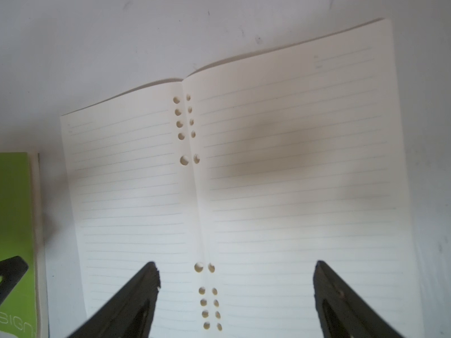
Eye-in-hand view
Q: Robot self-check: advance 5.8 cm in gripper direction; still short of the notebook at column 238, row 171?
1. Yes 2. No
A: 1
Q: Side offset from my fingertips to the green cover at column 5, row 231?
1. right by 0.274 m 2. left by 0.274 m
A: 2
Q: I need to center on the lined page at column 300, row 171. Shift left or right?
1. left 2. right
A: 2
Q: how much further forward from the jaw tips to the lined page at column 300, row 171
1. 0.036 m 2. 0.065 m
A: 2
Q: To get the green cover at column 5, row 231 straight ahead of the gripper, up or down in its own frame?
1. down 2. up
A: 1
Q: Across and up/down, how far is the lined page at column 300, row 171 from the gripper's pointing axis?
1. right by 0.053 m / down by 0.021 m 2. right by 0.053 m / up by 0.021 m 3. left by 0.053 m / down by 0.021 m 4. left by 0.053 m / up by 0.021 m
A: 2
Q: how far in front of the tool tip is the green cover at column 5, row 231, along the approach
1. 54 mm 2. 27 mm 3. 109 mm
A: 3
